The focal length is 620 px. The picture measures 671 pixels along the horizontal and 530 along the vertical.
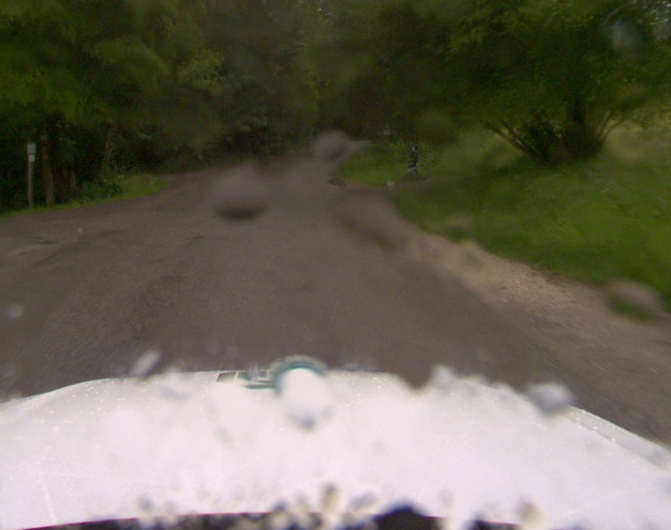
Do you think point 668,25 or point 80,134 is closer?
point 668,25

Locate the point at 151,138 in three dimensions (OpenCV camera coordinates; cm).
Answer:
(-1002, -658, 3203)

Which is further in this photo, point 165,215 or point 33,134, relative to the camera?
point 33,134

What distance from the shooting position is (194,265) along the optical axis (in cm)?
763

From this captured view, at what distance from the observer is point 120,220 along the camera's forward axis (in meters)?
13.1

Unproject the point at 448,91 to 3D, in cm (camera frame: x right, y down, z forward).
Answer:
(216, -335, 1213)

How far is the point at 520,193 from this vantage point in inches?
457

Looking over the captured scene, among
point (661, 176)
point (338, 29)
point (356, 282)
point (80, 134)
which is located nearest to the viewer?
point (356, 282)

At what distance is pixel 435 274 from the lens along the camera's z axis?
7.40 metres

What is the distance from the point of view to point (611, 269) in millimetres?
7993

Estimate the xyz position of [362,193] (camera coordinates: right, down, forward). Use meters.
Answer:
(0.66, -1.99, 17.53)

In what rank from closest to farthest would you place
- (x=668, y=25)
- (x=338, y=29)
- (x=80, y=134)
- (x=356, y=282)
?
(x=356, y=282)
(x=668, y=25)
(x=338, y=29)
(x=80, y=134)

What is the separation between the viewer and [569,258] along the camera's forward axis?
8.90 metres

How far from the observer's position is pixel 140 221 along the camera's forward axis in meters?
12.6

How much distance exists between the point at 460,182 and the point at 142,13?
11378mm

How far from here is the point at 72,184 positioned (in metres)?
23.7

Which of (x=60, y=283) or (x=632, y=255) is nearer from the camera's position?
(x=60, y=283)

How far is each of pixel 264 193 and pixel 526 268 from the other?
34.8 feet

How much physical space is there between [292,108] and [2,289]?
144 feet

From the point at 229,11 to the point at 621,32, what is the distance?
31598 mm

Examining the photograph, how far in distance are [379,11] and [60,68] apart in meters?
12.7

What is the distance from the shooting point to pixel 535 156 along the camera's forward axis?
15.3 m

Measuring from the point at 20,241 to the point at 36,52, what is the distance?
10573 mm
